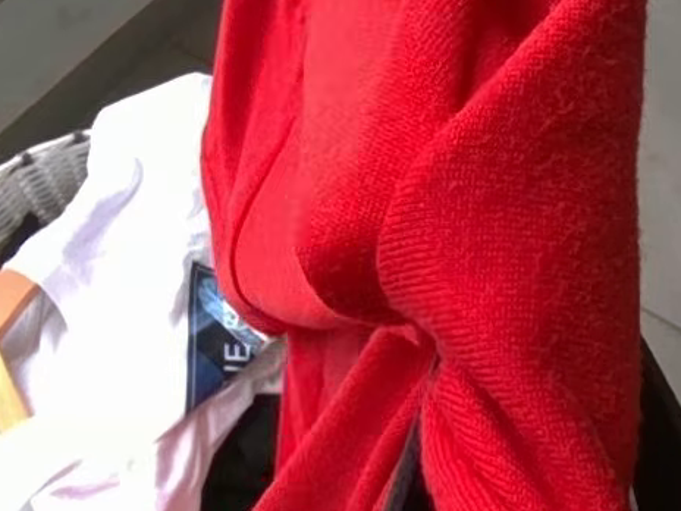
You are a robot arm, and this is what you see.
Prompt: What's the additional depth of point column 100, row 165 compared with point column 53, row 430? A rough figure will do.
Response: 10 centimetres

Prompt: Taking depth into account, what's the distance between point column 190, row 43 and point column 147, row 125? A rough figure will do.
Response: 55 centimetres

Prompt: What's the camera's distance to point column 129, row 129? A rough figure will do.
Response: 74 centimetres

Prompt: What depth would a depth sensor at the camera report for point column 47, row 381? A rough figure will do.
Response: 66 centimetres

